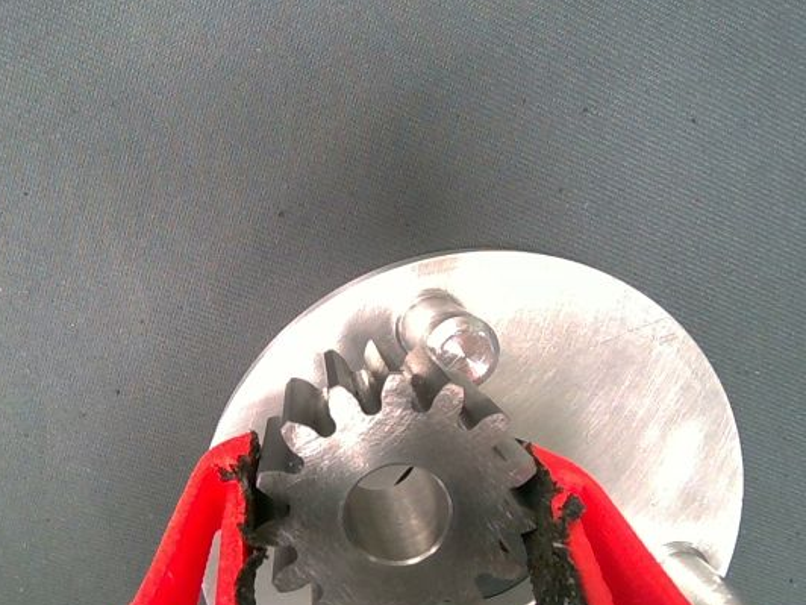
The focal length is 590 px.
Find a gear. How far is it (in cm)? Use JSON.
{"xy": [396, 516], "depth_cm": 9.0}
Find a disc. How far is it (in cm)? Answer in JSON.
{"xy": [596, 357], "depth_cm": 13.3}
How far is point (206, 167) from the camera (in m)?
0.128
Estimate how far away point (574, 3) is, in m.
0.127
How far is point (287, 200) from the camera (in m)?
0.131
